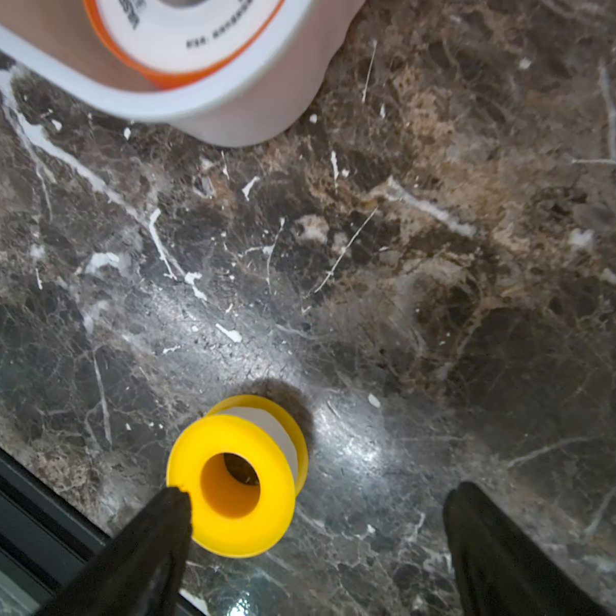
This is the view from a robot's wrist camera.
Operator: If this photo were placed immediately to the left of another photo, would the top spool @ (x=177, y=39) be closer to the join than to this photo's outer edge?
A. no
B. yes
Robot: A. no
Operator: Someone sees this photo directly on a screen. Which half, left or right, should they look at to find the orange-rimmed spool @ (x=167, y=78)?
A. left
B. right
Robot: A. left
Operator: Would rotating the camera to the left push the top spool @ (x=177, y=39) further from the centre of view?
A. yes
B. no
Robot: B. no
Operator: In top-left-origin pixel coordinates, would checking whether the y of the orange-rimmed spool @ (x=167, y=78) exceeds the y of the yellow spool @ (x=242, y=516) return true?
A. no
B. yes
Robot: A. no
